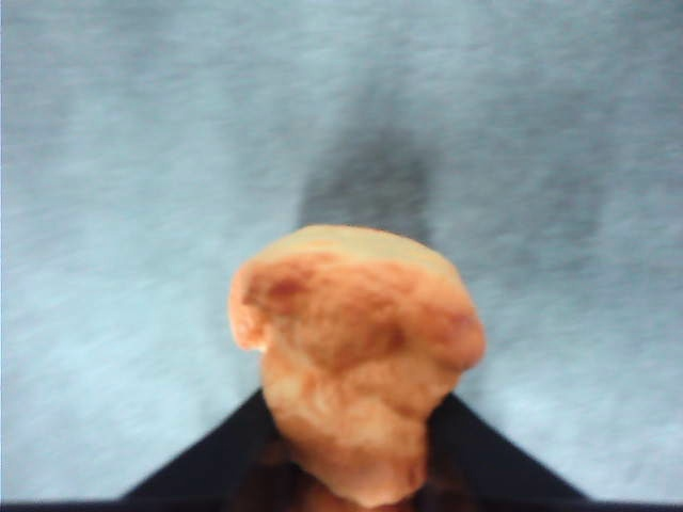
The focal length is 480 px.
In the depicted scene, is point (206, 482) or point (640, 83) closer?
point (206, 482)

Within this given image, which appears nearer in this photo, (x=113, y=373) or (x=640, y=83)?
(x=640, y=83)

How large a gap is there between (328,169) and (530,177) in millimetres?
48

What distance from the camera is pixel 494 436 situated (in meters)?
0.08

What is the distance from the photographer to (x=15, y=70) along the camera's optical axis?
13.1cm

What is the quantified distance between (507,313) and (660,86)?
6.0cm

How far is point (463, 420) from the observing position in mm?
87

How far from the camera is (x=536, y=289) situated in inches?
4.69

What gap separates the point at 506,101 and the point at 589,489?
106 millimetres

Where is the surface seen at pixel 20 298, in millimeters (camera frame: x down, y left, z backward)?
(14, 107, -157)

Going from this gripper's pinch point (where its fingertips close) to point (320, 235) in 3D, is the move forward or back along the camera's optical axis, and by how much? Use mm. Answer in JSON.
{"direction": "back", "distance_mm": 26}

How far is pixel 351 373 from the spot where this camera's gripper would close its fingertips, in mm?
44

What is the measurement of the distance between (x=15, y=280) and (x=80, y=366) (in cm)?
3.5

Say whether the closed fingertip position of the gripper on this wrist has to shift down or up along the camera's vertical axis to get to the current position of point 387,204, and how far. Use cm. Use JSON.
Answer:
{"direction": "up", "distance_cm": 4.2}

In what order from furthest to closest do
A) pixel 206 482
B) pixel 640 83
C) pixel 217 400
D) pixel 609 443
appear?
1. pixel 217 400
2. pixel 609 443
3. pixel 640 83
4. pixel 206 482

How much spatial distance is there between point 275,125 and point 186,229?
4.0 centimetres

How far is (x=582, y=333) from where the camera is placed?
12.0 cm

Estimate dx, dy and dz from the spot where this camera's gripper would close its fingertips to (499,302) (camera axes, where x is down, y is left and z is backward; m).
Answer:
(-0.018, -0.037, 0.001)

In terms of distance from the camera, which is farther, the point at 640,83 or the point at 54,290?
the point at 54,290

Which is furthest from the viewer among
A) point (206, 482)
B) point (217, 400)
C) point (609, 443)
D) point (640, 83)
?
point (217, 400)

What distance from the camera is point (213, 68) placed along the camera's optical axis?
119mm

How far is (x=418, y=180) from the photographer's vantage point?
117 millimetres

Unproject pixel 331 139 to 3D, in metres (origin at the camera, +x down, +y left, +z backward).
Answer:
(-0.029, 0.005, -0.119)

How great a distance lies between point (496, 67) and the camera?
10.6 centimetres

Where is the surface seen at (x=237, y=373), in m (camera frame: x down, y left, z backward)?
(0.037, 0.034, -0.147)

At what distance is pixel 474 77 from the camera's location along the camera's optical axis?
0.352ft

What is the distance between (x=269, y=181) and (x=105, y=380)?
9.2 cm
